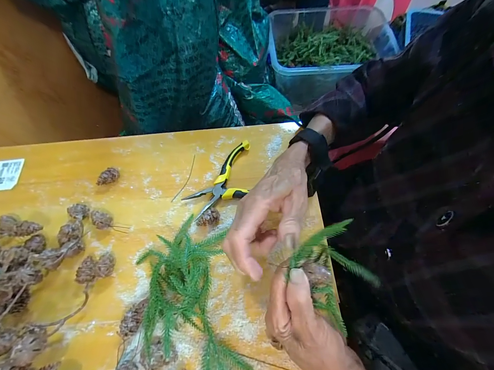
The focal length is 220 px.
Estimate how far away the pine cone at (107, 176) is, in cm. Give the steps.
Opposite edges: (96, 182), (119, 174)
Actual span ≈ 4.1 cm
Span in pixels = √((119 - 96)² + (182 - 174)²) = 24 px
Depth = focal length × actual span / span in pixels = 220 × 4.1 / 24 = 37.6 cm
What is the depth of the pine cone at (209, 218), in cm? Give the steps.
Opposite edges: (196, 220), (219, 220)
Actual span ≈ 3.4 cm
Span in pixels = 219 - 196 = 23 px
Depth = focal length × actual span / span in pixels = 220 × 3.4 / 23 = 32.5 cm
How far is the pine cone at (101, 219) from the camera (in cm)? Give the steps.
Opposite edges: (90, 219), (113, 219)
Actual span ≈ 3.4 cm
Span in pixels = 113 - 90 = 23 px
Depth = focal length × actual span / span in pixels = 220 × 3.4 / 23 = 32.5 cm
